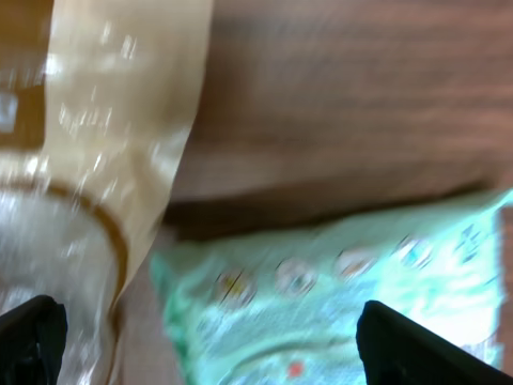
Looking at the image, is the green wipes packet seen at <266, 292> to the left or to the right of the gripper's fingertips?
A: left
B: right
B: right
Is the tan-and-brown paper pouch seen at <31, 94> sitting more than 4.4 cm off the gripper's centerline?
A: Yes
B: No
A: Yes
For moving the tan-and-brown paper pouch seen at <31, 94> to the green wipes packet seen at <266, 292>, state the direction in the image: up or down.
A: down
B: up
A: down
